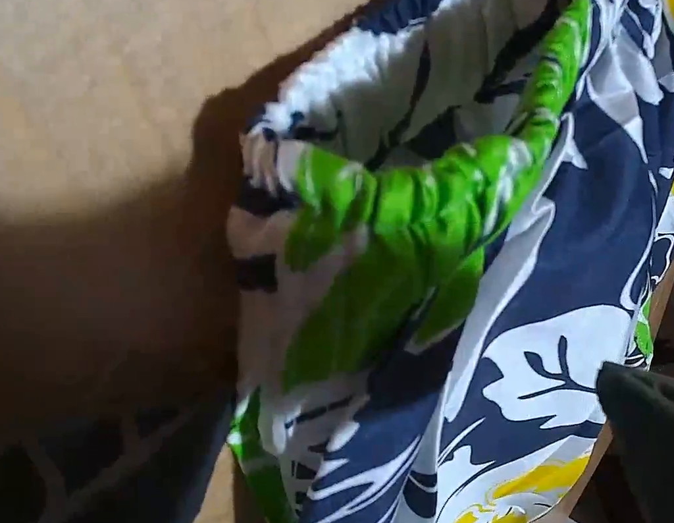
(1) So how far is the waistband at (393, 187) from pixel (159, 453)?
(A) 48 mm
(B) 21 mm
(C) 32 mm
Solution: A
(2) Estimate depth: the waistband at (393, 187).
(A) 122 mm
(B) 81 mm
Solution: B
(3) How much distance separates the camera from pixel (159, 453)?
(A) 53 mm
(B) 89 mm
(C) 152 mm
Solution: B
